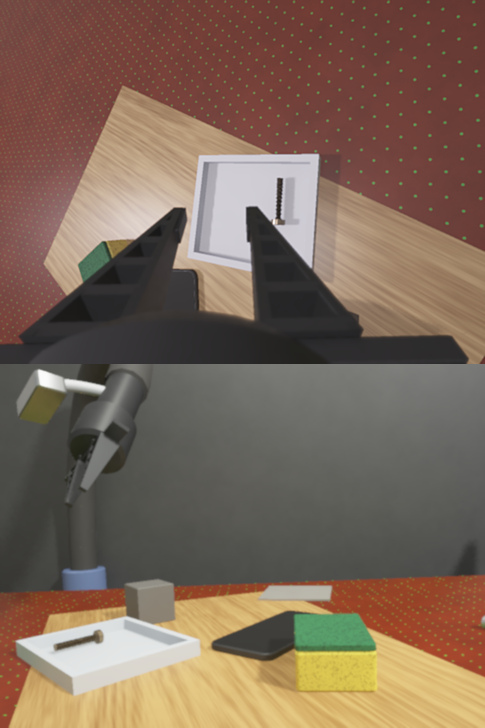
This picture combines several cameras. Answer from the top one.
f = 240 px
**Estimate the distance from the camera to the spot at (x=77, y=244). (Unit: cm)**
41.6

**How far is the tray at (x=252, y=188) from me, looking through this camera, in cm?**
28.8

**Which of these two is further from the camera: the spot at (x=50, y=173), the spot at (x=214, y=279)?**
spot at (x=50, y=173)

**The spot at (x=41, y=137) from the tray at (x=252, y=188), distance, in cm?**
50.3

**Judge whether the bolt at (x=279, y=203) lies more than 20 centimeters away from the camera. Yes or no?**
yes

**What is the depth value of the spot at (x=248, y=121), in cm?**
30.6

